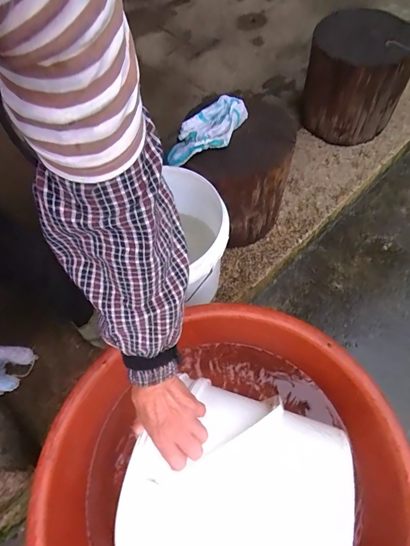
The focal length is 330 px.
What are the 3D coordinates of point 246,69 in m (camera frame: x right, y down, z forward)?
(0.165, -0.814, 1.333)

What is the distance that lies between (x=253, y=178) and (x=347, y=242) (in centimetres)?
38.8

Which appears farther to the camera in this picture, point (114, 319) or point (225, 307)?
point (225, 307)

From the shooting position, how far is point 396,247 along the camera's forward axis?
0.966 metres

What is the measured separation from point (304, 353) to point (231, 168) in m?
0.451

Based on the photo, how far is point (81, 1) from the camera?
0.163 meters

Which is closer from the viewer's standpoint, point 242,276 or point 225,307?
point 225,307

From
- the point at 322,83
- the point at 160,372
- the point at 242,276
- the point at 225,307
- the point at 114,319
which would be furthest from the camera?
the point at 322,83

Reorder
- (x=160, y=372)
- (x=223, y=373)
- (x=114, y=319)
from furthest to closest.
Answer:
1. (x=223, y=373)
2. (x=160, y=372)
3. (x=114, y=319)

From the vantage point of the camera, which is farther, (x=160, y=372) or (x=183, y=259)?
(x=160, y=372)

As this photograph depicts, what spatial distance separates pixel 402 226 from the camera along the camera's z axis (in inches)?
39.69

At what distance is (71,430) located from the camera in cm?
52.5

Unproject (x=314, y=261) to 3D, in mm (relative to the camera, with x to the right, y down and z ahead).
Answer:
(317, -32, 969)

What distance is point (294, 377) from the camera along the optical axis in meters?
0.643

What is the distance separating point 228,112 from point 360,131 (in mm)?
503

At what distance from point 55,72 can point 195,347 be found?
0.565 metres

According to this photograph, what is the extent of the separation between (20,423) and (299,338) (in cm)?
59.6

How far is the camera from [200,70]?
149.3 cm

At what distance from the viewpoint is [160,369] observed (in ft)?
1.276

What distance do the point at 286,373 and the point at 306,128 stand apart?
2.847 ft

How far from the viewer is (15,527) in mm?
704

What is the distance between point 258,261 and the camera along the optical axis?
0.871 m

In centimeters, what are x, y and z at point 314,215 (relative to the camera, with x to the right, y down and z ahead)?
(30.4, -16.2, 92.9)
